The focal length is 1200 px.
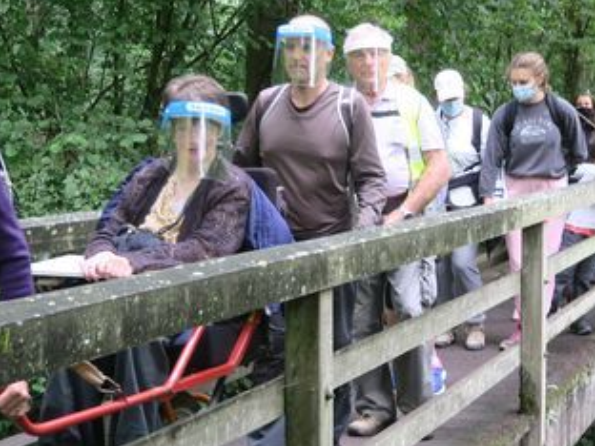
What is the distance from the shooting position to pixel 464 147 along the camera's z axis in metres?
8.05

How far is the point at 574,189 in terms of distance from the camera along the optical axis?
6.04 m

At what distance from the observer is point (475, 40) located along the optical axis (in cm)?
1101

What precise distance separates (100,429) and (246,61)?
309 inches

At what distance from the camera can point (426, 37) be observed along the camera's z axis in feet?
35.0

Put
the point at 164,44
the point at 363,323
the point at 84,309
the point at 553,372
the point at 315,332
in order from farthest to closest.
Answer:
the point at 164,44 > the point at 553,372 > the point at 363,323 > the point at 315,332 > the point at 84,309

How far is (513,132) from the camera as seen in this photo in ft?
24.2

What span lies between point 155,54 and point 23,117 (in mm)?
1543

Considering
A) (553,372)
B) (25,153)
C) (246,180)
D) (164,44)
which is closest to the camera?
(246,180)

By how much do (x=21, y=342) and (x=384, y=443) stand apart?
1.90 metres

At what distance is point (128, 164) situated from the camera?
27.7 feet

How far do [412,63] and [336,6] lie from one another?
96 cm

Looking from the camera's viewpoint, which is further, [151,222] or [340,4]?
[340,4]

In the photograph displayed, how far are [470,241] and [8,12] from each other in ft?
18.2

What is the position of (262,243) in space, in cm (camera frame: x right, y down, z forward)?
(-12, 7, 395)

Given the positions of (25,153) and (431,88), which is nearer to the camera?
(25,153)

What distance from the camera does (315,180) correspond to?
4.77 metres

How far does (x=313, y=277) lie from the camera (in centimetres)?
307

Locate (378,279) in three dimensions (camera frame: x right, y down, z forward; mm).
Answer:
(353, 246, 5249)

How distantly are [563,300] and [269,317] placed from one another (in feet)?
15.9

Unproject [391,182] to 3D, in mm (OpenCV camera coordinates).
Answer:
(445, -193, 5688)

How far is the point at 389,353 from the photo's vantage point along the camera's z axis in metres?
3.75

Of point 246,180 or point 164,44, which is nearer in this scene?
point 246,180
